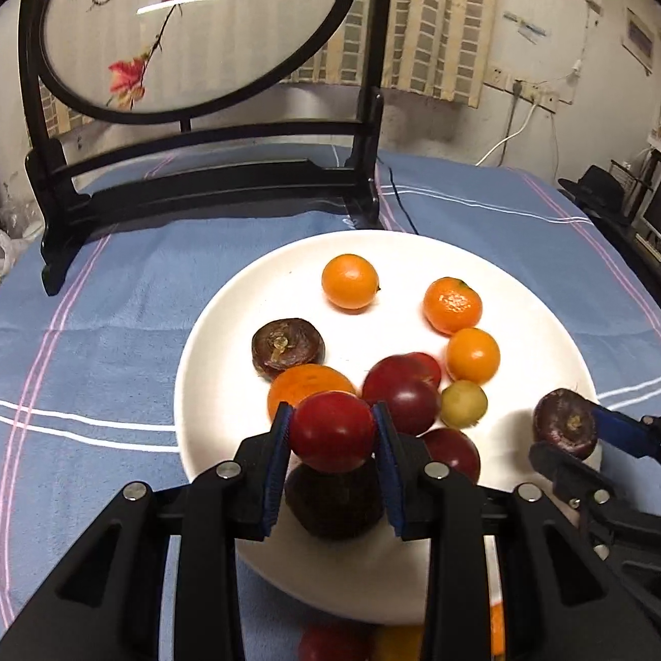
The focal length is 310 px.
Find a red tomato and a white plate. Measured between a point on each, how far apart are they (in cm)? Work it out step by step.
Red tomato: at (331, 434), depth ≈ 10.0 cm
White plate: at (373, 577), depth ≈ 10.6 cm
Offset across the image ≈ 7.6 cm
Depth offset = 10.6 − 10.0 = 0.6 cm
Straight-line distance = √(offset across the image² + depth offset²) = √(7.6² + 0.6²) = 7.6 cm
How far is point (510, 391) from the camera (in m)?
0.185
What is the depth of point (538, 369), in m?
0.190
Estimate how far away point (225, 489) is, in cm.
7.0
